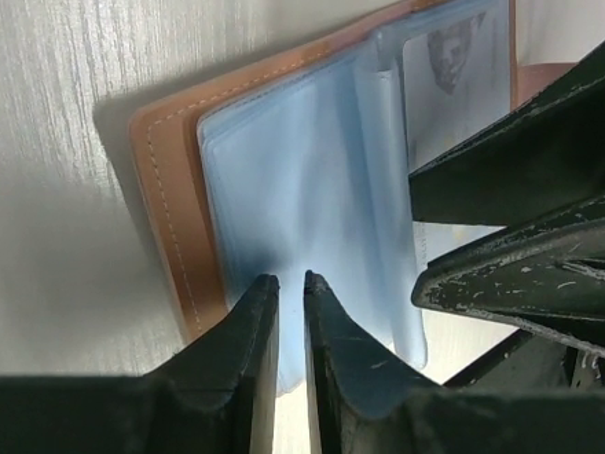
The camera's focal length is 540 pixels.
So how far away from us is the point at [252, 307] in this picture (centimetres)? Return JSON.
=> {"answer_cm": 11.4}
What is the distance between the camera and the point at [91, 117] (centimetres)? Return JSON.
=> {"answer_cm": 10.9}
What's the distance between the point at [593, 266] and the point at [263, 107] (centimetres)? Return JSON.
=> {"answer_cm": 8.6}
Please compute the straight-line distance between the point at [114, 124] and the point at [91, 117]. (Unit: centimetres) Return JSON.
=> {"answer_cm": 0.5}
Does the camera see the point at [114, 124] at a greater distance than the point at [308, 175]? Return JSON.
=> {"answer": false}
